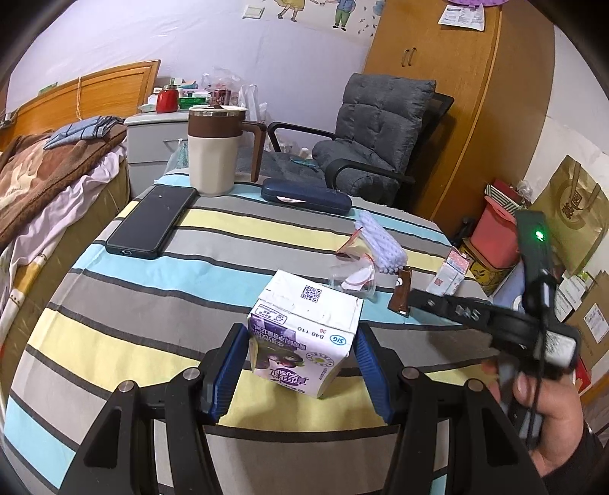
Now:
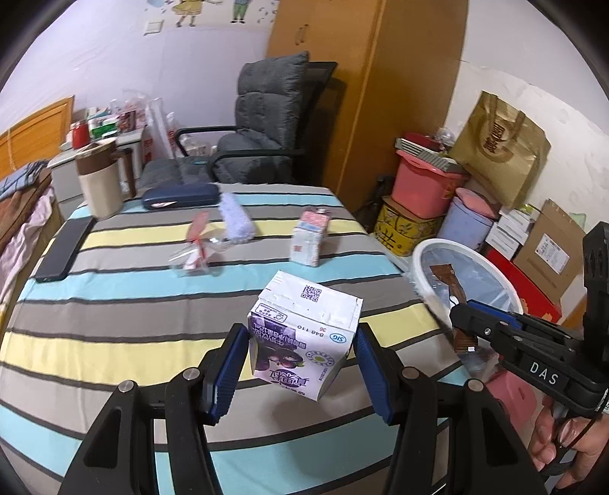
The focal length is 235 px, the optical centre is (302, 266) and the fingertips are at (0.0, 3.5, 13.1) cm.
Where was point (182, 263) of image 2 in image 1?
[341, 279]
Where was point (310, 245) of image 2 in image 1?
[451, 284]
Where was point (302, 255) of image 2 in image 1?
[440, 289]
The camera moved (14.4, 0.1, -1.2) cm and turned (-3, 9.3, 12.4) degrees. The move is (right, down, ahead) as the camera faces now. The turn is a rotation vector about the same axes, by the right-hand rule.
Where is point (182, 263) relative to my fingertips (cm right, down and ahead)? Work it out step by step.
Same point in image 1: (341, 279)
Lens distortion: too large to triangulate
Depth ≈ 26.7 cm
Right of the camera ≈ -15.0 cm
Down from the camera ≈ -0.5 cm
Offset = (right, down, depth) − fingertips = (-15.0, -0.5, 26.7) − (0.0, 3.5, 13.1) = (-15.0, -4.0, 13.6) cm
Would the fingertips close on that exact spot? no
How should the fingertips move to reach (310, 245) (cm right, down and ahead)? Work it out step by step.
Same point in image 1: (451, 284)
Lens distortion: too large to triangulate
Depth ≈ 28.4 cm
Right of the camera = (x − centre x) × depth / focal length = (310 − 302) × 28.4 / 235 = 1.0 cm
Down from the camera = (y − centre y) × depth / focal length = (245 − 266) × 28.4 / 235 = -2.5 cm
Offset = (right, down, depth) − fingertips = (1.0, -2.5, 28.4) − (0.0, 3.5, 13.1) = (1.0, -6.0, 15.3) cm
Would the fingertips close on that exact spot? no
